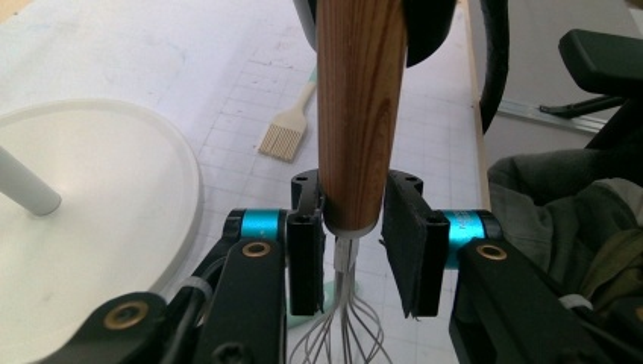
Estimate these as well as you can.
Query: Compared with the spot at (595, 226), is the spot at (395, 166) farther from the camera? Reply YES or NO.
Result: NO.
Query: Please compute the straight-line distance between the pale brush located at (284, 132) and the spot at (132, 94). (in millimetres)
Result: 151 mm.
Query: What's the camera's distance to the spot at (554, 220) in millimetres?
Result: 359 mm.
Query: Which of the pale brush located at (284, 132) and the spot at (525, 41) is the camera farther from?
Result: The spot at (525, 41).
